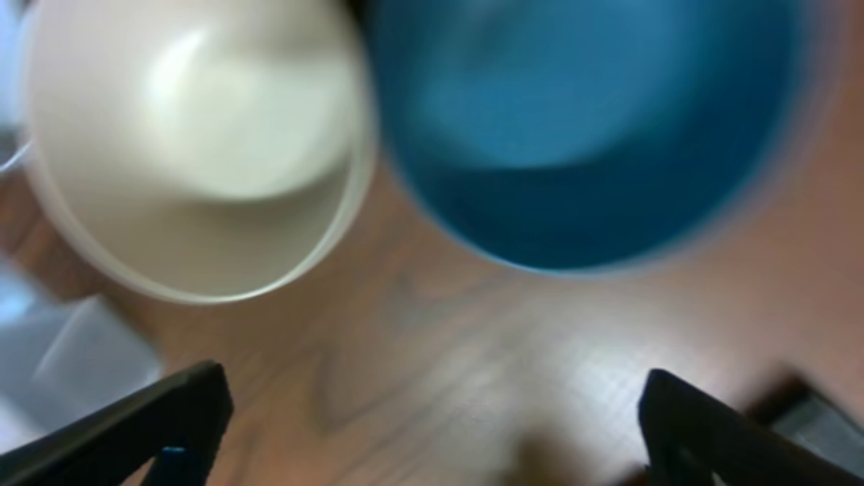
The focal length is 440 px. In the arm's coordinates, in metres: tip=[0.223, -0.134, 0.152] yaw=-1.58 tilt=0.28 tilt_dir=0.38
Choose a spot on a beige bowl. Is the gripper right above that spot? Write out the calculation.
Beige bowl: at (189, 149)
Where the gripper would land: (460, 255)
Gap right in the image ≈ -0.165 m
Gap up in the image ≈ 0.060 m
Image right, in the arm's axes = (cos(yaw), sin(yaw)) = (cos(-1.58), sin(-1.58)) = (-0.009, -1.000)
Image up, in the arm's axes = (-sin(yaw), cos(yaw)) = (1.000, -0.009)
Move = gap right · image right + gap up · image up = -0.165 · (-0.009, -1.000) + 0.060 · (1.000, -0.009) = (0.061, 0.164) m
Target = tip + move = (0.223, -0.134) + (0.061, 0.164) = (0.284, 0.030) m
Distance to move = √(0.061² + 0.164²) = 0.175 m
Lined up (within 0.02 m)? 0.175 ≥ 0.02, so no
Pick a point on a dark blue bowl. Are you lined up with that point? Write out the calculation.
Dark blue bowl: at (593, 122)
Where the gripper would land: (460, 255)
Gap right in the image ≈ 0.068 m
Gap up in the image ≈ 0.075 m
Image right, in the arm's axes = (cos(yaw), sin(yaw)) = (cos(-1.58), sin(-1.58)) = (-0.009, -1.000)
Image up, in the arm's axes = (-sin(yaw), cos(yaw)) = (1.000, -0.009)
Move = gap right · image right + gap up · image up = 0.068 · (-0.009, -1.000) + 0.075 · (1.000, -0.009) = (0.074, -0.069) m
Target = tip + move = (0.223, -0.134) + (0.074, -0.069) = (0.297, -0.203) m
Distance to move = √(0.074² + (-0.069)²) = 0.101 m
Lined up (within 0.02 m)? 0.101 ≥ 0.02, so no
